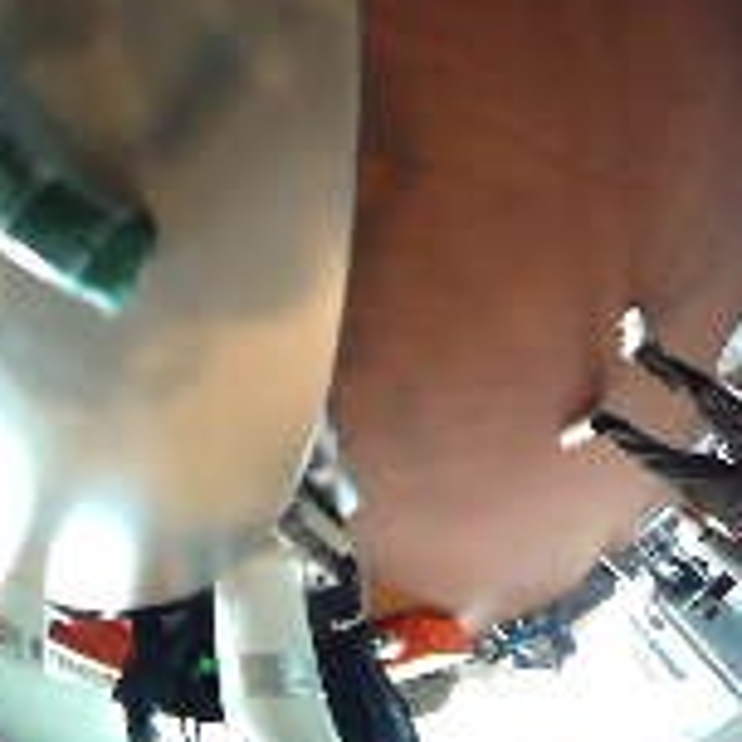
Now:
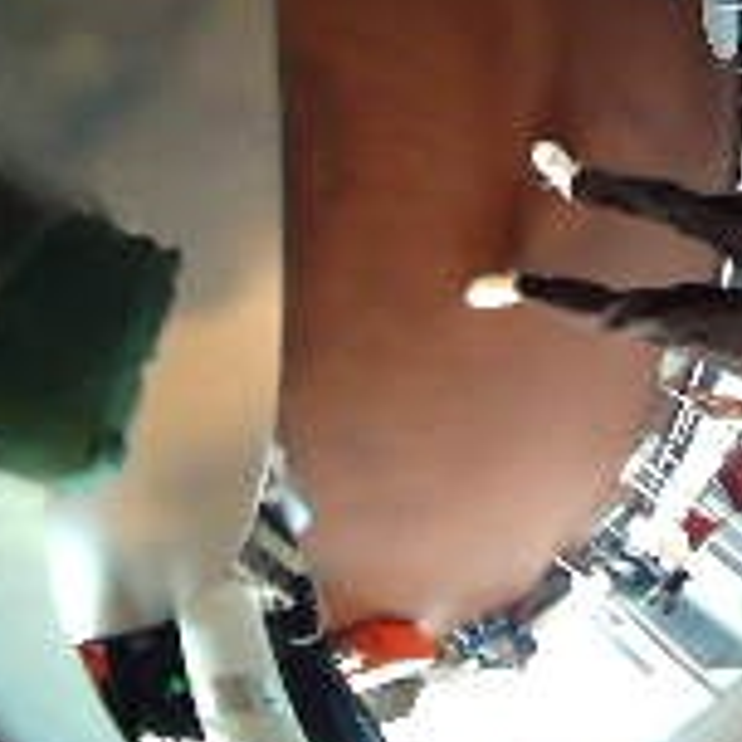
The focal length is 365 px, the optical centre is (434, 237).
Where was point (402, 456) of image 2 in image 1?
[453, 444]
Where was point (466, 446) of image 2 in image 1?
[518, 436]
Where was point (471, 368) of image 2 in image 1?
[525, 355]
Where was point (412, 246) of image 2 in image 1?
[467, 228]
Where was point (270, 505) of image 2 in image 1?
[319, 484]
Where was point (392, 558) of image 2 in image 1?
[438, 549]
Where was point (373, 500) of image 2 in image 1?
[422, 488]
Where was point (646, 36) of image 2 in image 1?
[698, 13]
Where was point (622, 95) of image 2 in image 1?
[677, 73]
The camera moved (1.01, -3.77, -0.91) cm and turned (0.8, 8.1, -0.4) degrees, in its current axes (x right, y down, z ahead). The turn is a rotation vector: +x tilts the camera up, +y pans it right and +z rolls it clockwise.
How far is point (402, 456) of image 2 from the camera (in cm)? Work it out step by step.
Match in image 1: (453, 444)
Lens distortion: too large to triangulate
Depth by eye ~ 131.2 cm
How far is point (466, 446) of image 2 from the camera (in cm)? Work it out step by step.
Match in image 1: (518, 436)
Lens distortion: too large to triangulate
Depth by eye ~ 147.3 cm
